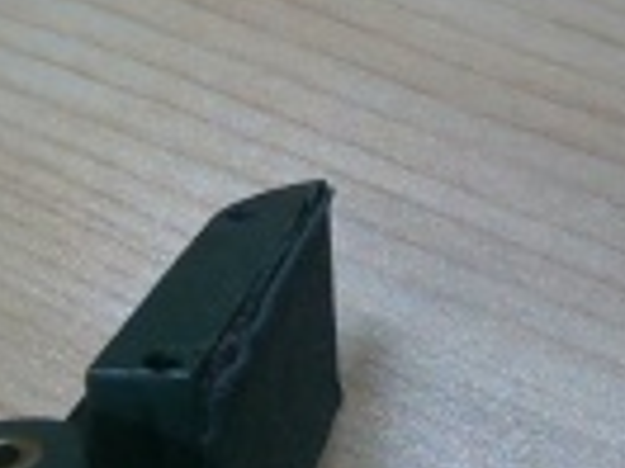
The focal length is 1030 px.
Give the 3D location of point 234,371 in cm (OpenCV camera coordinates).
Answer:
(-0.5, 0.9, 7.1)

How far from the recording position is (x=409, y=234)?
0.117 m

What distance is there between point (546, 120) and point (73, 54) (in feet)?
0.199

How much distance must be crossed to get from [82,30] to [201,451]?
0.085 metres

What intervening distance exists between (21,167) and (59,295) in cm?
1.9

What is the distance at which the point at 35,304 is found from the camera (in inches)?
4.78

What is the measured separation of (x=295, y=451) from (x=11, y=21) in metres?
0.081

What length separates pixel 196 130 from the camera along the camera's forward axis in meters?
0.129

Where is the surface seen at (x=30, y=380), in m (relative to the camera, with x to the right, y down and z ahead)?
(-0.029, 0.015, 0.117)

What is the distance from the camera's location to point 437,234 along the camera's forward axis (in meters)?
0.116

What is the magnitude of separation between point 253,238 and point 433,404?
0.033 meters

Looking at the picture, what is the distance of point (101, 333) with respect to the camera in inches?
4.66

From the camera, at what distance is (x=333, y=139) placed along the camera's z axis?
125mm

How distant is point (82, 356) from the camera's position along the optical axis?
4.62 inches

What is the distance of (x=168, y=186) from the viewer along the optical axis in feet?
0.412

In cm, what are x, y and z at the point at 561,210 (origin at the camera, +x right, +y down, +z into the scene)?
(2.8, -0.3, 11.5)

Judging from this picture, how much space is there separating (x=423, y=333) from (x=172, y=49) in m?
0.051

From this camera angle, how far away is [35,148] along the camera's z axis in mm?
132
